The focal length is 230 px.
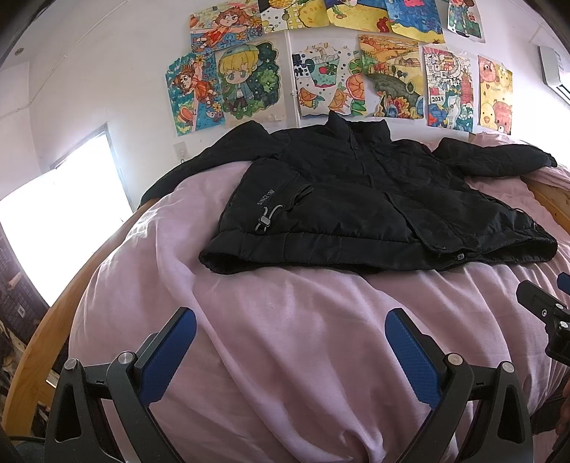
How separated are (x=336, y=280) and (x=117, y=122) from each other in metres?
1.37

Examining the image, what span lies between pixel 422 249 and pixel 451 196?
176 millimetres

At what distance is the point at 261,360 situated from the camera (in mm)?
139

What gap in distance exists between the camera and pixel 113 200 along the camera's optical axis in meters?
1.17

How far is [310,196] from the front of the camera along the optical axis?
28.6 centimetres

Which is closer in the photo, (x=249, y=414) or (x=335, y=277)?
(x=249, y=414)

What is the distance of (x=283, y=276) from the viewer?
190 mm

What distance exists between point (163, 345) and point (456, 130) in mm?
1164

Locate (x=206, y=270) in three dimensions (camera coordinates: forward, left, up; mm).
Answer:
(227, 83, -41)

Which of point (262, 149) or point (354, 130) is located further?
point (354, 130)

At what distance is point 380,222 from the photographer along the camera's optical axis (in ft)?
0.75

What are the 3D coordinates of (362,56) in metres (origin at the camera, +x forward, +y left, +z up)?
(0.647, -0.295, 0.693)

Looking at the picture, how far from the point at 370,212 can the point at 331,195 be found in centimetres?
6.4

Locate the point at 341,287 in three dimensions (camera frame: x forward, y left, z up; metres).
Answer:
(0.176, -0.047, -0.046)

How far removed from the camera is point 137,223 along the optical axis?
326 mm

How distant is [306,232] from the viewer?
0.23m

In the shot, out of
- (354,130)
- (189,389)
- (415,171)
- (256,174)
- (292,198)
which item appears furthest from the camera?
(354,130)

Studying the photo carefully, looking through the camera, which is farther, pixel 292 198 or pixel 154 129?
pixel 154 129

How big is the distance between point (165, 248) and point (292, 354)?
0.598ft

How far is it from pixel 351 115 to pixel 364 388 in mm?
910

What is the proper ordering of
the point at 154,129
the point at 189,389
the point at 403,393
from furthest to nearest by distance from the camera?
the point at 154,129, the point at 189,389, the point at 403,393

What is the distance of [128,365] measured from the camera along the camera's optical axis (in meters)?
0.06

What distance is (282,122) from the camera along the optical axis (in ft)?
2.79
